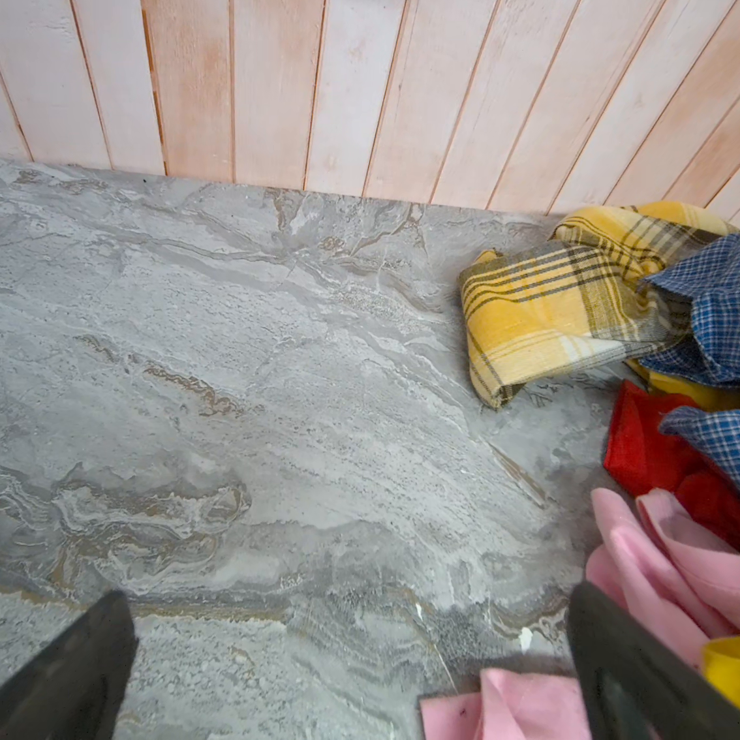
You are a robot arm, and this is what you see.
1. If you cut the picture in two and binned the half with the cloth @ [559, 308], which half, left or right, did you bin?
right
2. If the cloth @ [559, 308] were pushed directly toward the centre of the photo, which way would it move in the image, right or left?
left
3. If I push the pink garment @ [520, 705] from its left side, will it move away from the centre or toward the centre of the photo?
away from the centre
